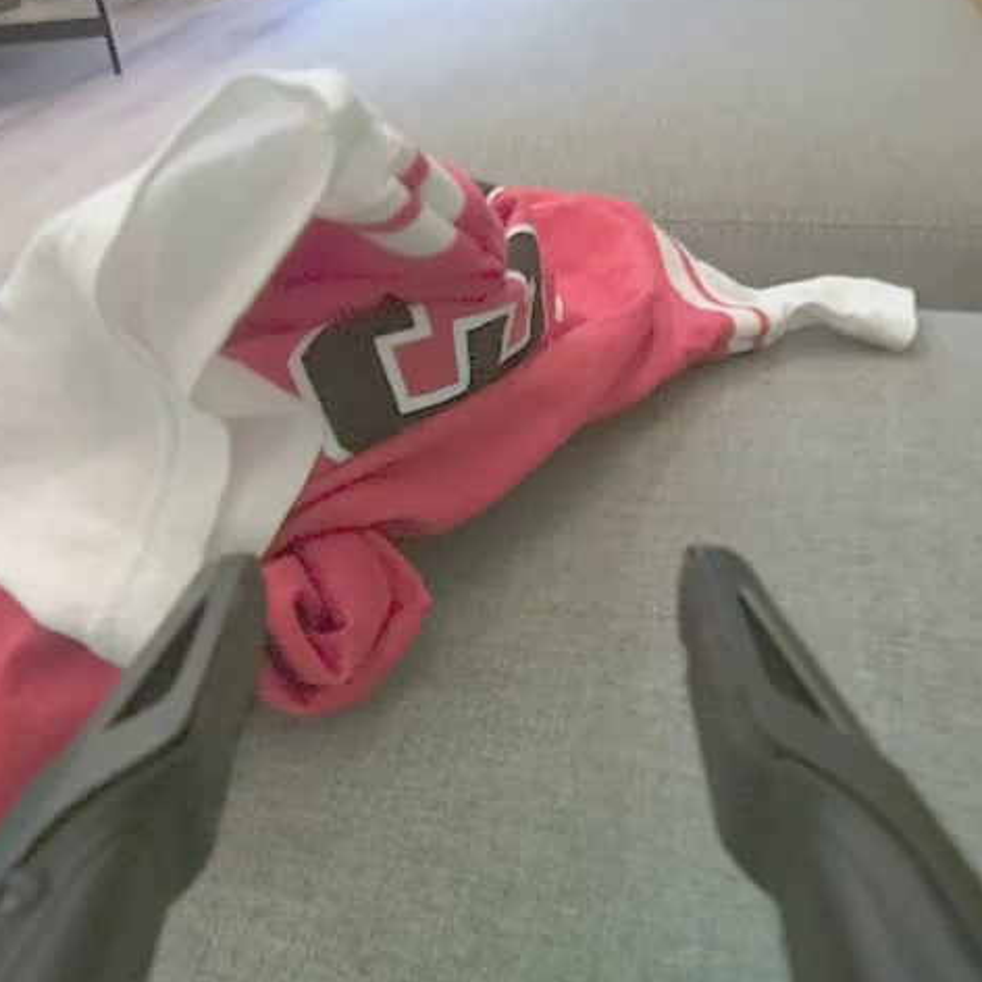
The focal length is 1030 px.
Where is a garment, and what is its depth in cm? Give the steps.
Location: (311, 331)
Endpoints: (51, 224), (360, 698)
Span in the image = sqrt((360 - 51)**2 + (698 - 224)**2) = 566 px
Real span ~ 9.7 cm
Distance = focal length * real span / span in the image = 1030 * 9.7 / 566 = 17.7 cm
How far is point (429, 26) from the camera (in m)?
0.728
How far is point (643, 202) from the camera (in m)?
0.518
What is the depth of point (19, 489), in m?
0.193
